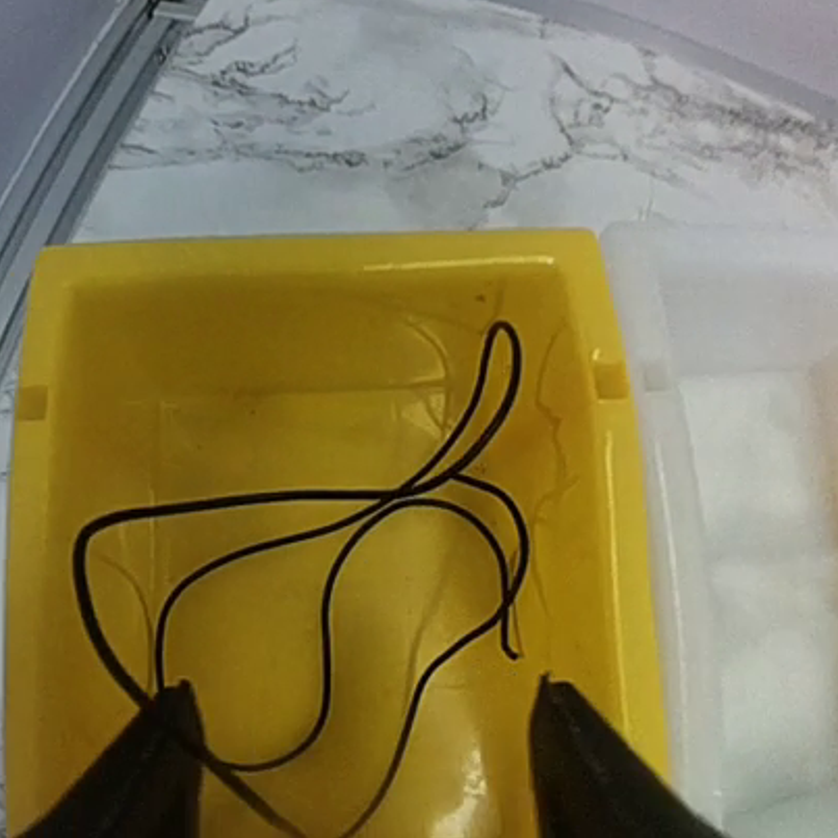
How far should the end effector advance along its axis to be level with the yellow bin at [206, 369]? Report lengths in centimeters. The axial distance from the jaws to the yellow bin at [206, 369] is 10.3cm.
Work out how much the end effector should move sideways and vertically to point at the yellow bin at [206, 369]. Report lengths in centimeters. In the plane at right angles to the fingers, the tool must move to align with the yellow bin at [206, 369] by 4.2cm to the left and 0.8cm up.
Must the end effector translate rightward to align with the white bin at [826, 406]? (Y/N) Y
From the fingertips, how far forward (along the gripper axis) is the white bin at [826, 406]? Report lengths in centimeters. The approach-axis offset between the TCP and the white bin at [826, 406] is 11.7cm.
